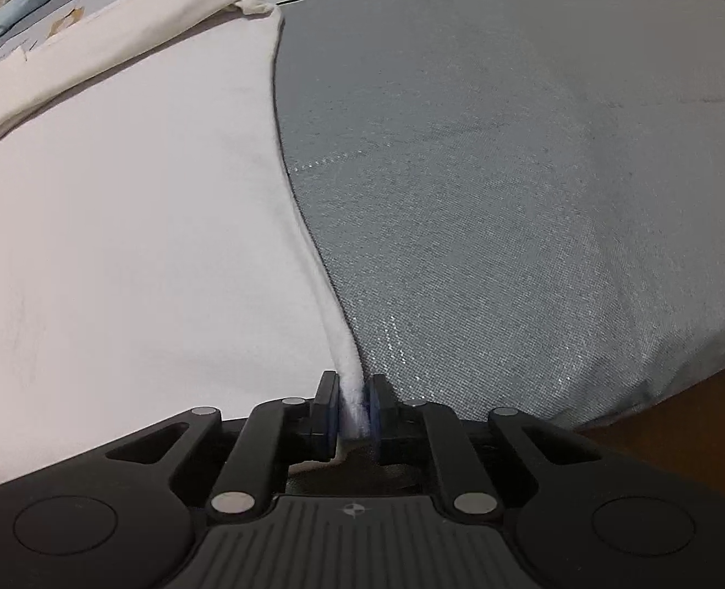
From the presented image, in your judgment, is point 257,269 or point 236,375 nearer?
point 236,375

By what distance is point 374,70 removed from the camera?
0.776 ft

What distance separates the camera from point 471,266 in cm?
18.4

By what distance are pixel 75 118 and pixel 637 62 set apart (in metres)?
0.458

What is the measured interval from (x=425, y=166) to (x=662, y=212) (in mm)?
140

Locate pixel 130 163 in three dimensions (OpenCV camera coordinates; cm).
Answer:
(-15.2, -8.6, 23.0)

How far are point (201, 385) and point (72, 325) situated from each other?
10.2cm

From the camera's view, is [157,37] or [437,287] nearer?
[437,287]

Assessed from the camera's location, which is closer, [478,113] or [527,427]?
[527,427]

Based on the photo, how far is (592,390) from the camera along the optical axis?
158mm

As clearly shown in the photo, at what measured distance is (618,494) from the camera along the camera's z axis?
0.053 metres

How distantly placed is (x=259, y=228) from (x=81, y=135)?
199 millimetres

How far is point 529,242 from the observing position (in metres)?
0.185

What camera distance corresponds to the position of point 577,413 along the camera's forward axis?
0.514 ft

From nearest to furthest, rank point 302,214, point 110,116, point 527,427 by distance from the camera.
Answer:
point 527,427, point 302,214, point 110,116

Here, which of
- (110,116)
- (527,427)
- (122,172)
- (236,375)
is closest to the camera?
(527,427)

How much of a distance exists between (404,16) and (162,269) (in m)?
0.247

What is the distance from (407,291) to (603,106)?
0.605 ft

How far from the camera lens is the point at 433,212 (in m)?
0.196

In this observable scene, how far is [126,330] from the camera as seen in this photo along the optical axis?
188 millimetres

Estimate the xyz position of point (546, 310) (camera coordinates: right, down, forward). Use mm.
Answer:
(83, 8, 173)

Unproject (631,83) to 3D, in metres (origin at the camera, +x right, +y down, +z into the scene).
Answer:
(0.195, -0.151, 0.220)

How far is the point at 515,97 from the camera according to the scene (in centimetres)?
21.9
